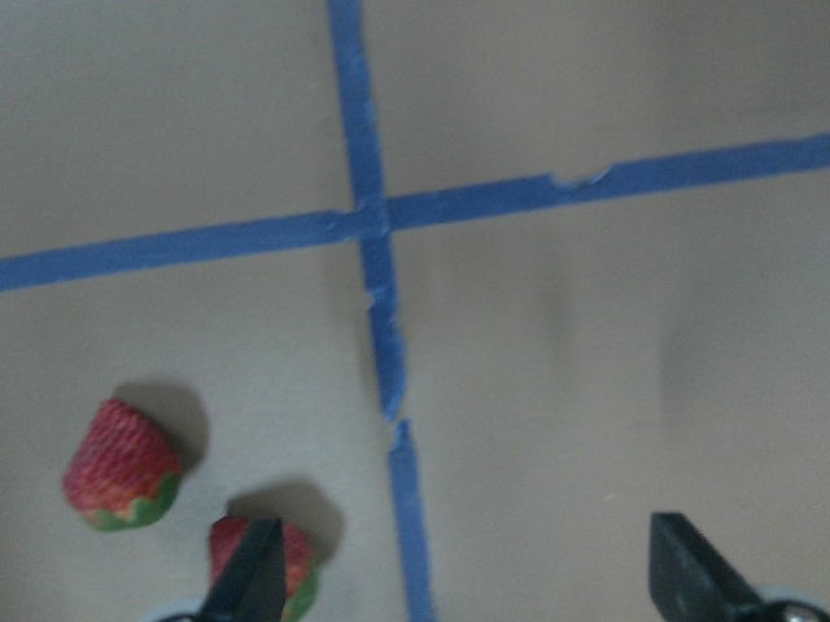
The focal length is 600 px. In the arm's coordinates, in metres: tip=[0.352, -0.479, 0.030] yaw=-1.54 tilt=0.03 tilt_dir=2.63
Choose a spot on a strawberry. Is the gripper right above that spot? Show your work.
Strawberry: at (122, 476)
Spot straight below the gripper: (457, 474)
Gap right in the picture ≈ -0.096 m
Gap up in the picture ≈ 0.012 m
Picture right, in the arm's axes = (cos(yaw), sin(yaw)) = (cos(-1.54), sin(-1.54)) = (0.031, -1.000)
Picture up, in the arm's axes = (-sin(yaw), cos(yaw)) = (1.000, 0.031)
Move = gap right × picture right + gap up × picture up = -0.096 × (0.031, -1.000) + 0.012 × (1.000, 0.031) = (0.009, 0.096) m
New position = tip + move = (0.352, -0.479) + (0.009, 0.096) = (0.361, -0.383) m
Distance to move = √(0.009² + 0.096²) = 0.096 m
Lined up (within 0.02 m)? 0.096 ≥ 0.02, so no
